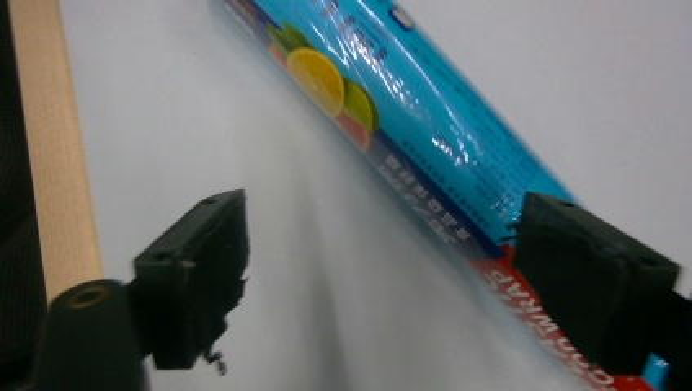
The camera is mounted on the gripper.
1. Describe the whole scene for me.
A long, glossy blue and red package with pictures of citrus fruit lies diagonally on a white surface. Two dark gripper fingers reach in from the lower left and lower right. A strip of light wood runs along the left side, with a dark area beyond it.
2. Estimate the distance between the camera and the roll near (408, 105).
Approximately 142 mm.
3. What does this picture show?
A robot gripper's black fingers are over a white surface where a shiny, colourful package is lying at an angle.
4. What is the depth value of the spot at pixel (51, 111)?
I'd say 170 mm.
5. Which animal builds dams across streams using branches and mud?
The beaver
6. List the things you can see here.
Packaged roll of wrap, black gripper fingers, white surface, wooden edge
